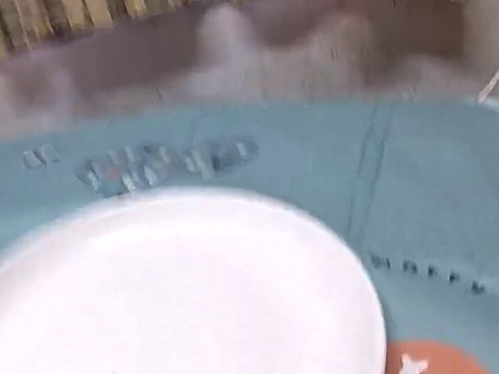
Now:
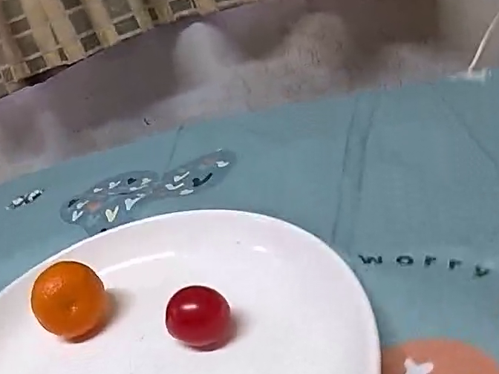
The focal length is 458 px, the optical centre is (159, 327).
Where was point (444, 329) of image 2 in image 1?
[440, 333]
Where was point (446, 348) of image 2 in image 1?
[440, 350]
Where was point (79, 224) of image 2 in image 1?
[98, 189]
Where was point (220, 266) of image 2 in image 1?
[235, 248]
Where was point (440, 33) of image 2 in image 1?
[463, 53]
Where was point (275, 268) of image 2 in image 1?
[291, 257]
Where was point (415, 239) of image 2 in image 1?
[421, 248]
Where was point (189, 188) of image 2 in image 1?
[210, 170]
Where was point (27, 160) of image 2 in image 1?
[36, 117]
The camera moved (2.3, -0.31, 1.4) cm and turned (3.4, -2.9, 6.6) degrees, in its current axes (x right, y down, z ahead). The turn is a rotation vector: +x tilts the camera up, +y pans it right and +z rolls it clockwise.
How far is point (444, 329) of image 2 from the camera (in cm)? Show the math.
Match in image 1: (440, 333)
Lens distortion: too large to triangulate
Estimated depth ~ 18.2 cm
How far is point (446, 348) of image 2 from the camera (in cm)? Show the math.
Match in image 1: (440, 350)
Lens distortion: too large to triangulate
Estimated depth ~ 17.6 cm
